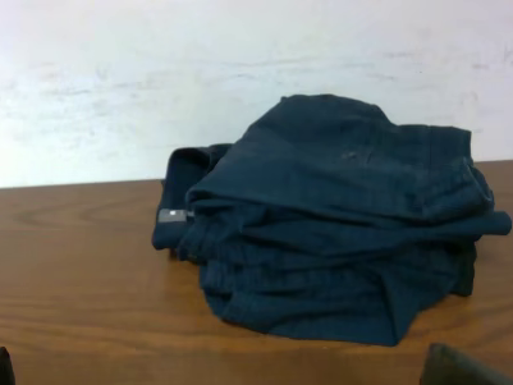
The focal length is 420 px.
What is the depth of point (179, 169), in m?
0.488
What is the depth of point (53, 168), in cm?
64.7
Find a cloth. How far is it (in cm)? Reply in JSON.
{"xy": [329, 221], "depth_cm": 34.8}
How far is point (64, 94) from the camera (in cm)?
58.6
